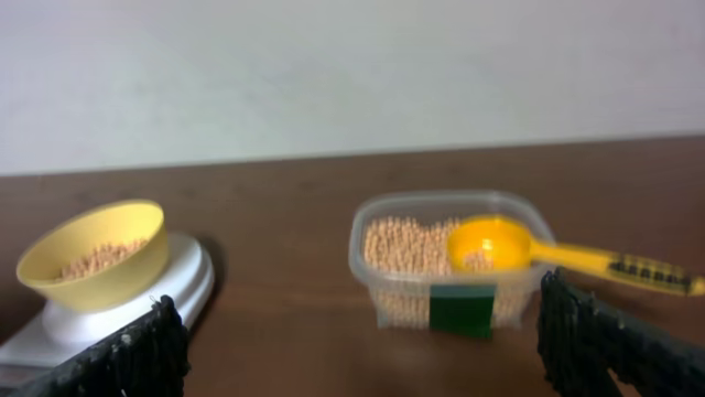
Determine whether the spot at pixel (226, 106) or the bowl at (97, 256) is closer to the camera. The bowl at (97, 256).
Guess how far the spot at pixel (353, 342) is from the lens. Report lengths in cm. Roughly 30cm.
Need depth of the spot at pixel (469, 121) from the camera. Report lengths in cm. Roughly 58cm.
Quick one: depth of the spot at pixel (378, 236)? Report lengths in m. Roughly 0.32m.
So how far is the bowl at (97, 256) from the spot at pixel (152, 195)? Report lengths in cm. Roughly 24cm.
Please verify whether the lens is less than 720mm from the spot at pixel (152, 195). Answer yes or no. Yes.
